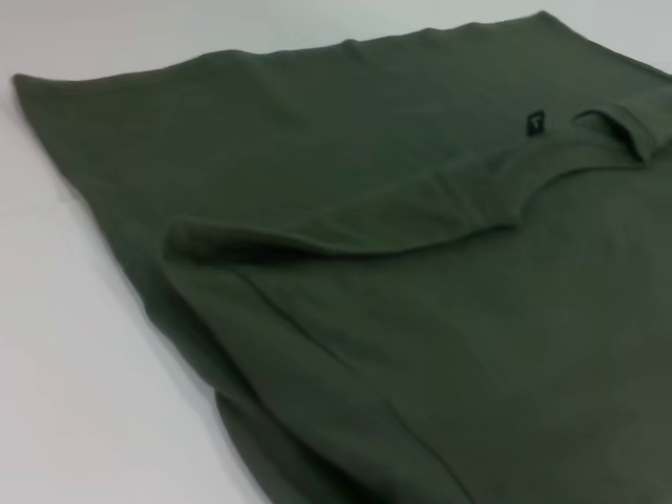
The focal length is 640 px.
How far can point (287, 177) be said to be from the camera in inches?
15.00

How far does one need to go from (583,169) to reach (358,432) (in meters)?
0.270

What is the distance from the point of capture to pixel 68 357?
261 millimetres

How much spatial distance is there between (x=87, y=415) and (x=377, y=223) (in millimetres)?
180

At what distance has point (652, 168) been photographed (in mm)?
437

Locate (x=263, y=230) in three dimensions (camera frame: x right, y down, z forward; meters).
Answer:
(-0.034, -0.013, 0.327)

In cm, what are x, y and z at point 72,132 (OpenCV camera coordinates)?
(-15.6, -7.5, 39.4)

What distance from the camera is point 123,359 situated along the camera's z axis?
26.3 cm

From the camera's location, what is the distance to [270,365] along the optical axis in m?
0.263

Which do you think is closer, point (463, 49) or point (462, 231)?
point (462, 231)

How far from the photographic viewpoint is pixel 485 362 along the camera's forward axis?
0.922ft

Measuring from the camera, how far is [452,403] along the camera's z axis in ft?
0.859

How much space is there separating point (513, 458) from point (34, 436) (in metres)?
0.178

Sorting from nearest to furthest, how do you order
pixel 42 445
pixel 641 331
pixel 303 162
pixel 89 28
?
pixel 42 445, pixel 641 331, pixel 303 162, pixel 89 28

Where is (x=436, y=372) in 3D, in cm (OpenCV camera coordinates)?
(4.6, 5.0, 27.4)

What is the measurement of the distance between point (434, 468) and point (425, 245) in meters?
0.135

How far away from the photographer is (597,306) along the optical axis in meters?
0.321

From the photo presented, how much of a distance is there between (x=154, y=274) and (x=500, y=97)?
322mm

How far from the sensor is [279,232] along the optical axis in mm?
329

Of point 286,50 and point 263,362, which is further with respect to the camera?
point 286,50

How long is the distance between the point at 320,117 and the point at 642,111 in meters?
0.236

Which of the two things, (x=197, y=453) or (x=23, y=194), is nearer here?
(x=197, y=453)

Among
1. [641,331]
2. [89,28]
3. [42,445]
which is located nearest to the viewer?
[42,445]
